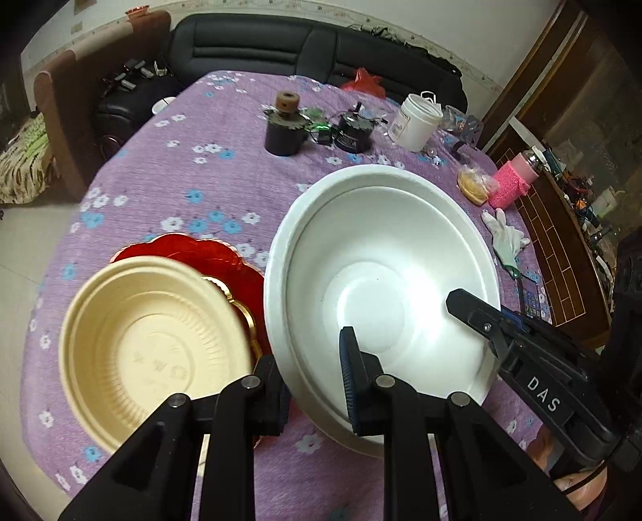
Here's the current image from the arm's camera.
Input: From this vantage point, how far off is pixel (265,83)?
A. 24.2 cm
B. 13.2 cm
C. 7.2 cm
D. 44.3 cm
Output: D
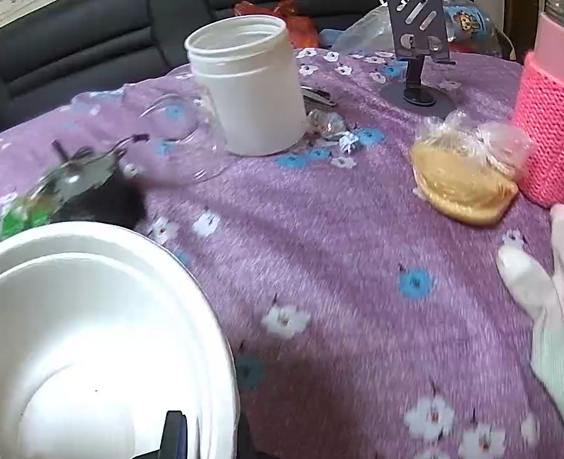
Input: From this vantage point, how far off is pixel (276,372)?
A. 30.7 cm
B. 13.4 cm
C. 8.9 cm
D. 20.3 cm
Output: D
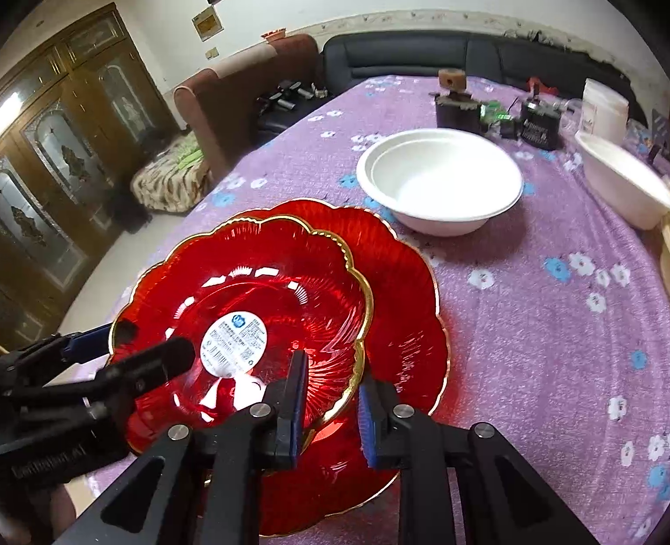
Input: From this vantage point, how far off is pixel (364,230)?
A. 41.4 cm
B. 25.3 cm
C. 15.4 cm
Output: C
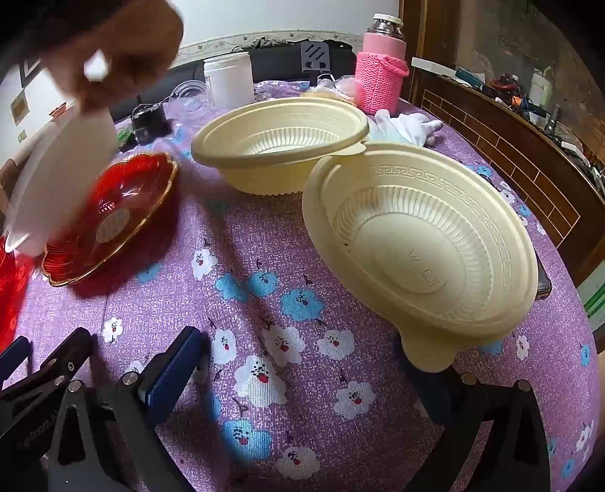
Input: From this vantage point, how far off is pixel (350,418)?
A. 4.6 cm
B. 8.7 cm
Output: B
